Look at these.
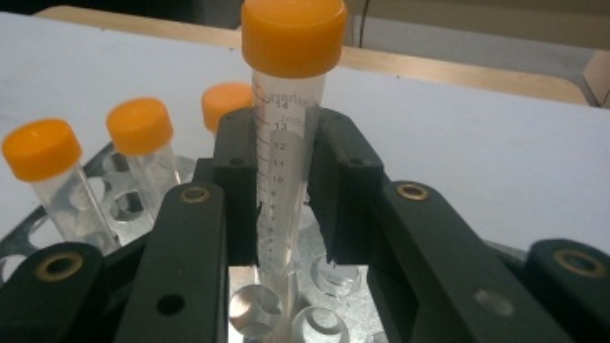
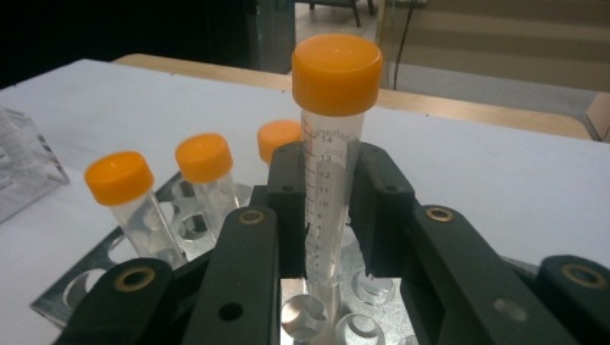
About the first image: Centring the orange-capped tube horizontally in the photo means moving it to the right.
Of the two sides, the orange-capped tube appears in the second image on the left.
